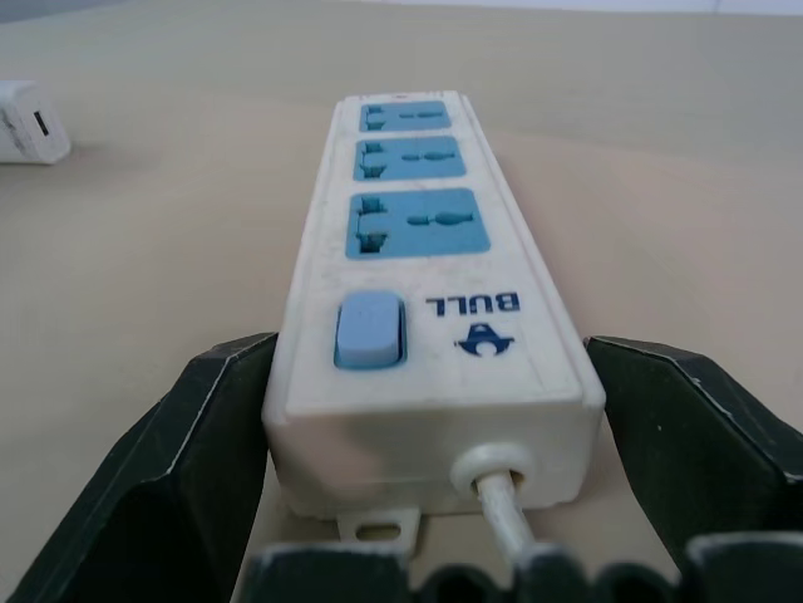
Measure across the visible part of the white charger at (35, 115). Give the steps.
Real span: about 3.5 cm
Opposite edges: (35, 84), (35, 163)
Span in pixels = 163 - 84 = 79 px
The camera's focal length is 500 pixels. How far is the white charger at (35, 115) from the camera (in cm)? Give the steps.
Distance from the camera = focal length * real span / span in pixels = 500 * 3.5 / 79 = 22.2 cm
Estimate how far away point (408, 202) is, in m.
0.126
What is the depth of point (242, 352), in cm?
8.3
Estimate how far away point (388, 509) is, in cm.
9.0
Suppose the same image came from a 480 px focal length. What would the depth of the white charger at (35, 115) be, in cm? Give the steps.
Distance from the camera = focal length * real span / span in pixels = 480 * 3.5 / 79 = 21.3 cm
